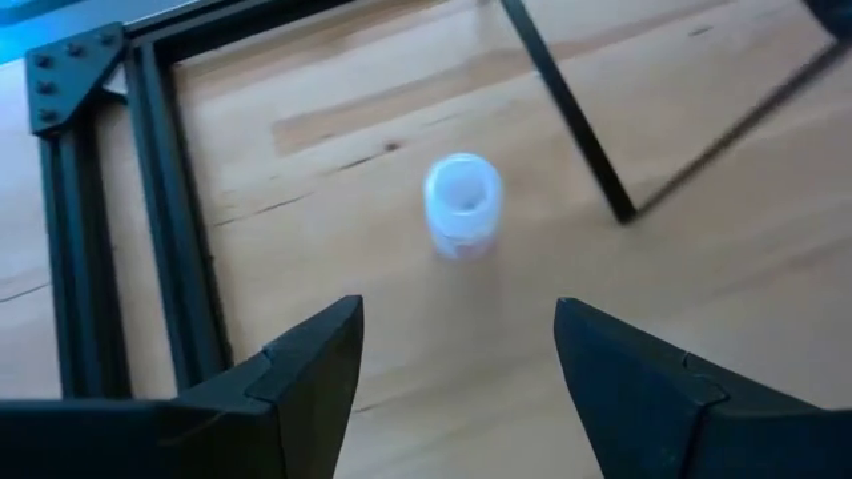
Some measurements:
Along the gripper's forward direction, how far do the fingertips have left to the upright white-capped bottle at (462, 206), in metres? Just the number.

0.097

